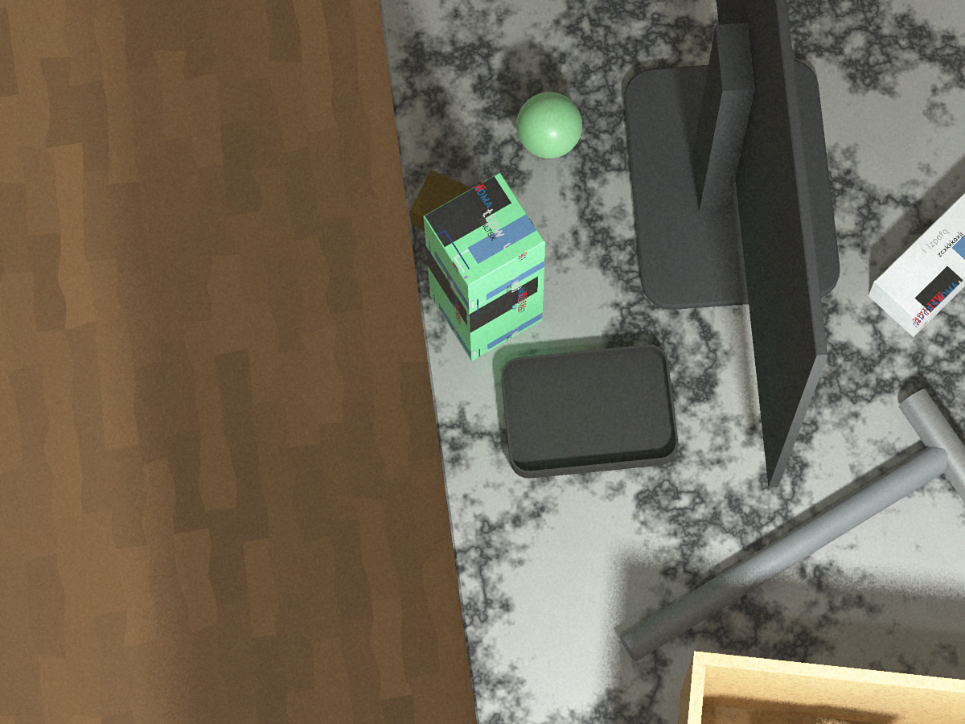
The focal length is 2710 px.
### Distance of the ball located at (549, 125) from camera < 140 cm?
No

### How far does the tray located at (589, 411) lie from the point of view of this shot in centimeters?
228

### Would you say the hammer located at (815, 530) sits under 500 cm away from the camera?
Yes

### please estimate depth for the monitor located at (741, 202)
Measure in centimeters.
224

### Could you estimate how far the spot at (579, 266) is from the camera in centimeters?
233

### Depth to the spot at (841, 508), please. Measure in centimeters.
224

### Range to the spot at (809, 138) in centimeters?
235

